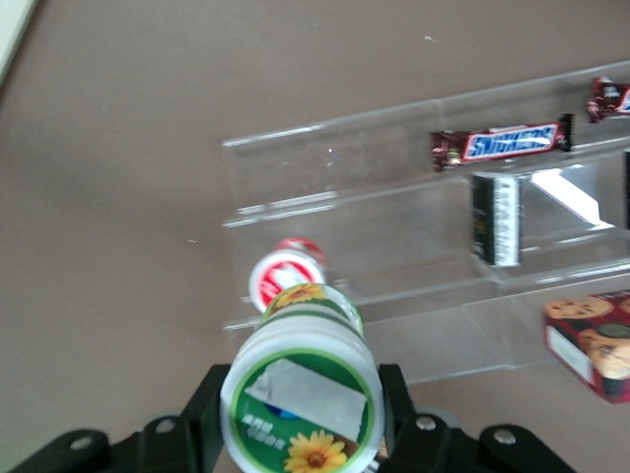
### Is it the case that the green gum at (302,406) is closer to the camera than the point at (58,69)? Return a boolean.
True

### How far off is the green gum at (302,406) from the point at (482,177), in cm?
27.5 cm.

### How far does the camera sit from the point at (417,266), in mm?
459 mm.

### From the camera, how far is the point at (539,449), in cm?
9.2 cm.

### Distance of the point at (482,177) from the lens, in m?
0.345 m.

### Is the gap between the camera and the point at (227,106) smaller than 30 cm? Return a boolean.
False

